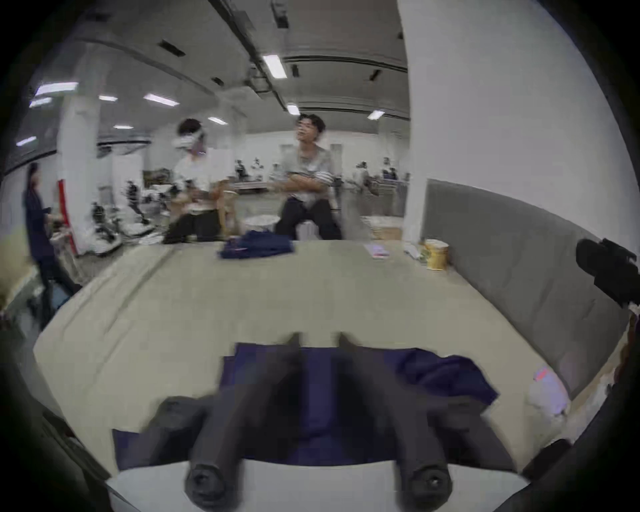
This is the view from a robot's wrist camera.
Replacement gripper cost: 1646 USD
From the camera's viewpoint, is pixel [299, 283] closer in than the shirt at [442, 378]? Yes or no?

no

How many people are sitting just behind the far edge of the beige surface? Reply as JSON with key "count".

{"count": 2}

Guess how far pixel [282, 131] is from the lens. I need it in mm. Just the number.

7050

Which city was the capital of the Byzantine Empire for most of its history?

Constantinople

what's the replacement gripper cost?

1646 USD

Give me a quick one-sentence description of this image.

A wide-angle robot camera view of a bed-like beige surface with dark blue fabric on it, two people sitting at the far side, and a large white room with other people and equipment behind them.

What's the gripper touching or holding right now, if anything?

The gripper fingers are over a dark blue cloth, but it's not clear whether they're gripping it.

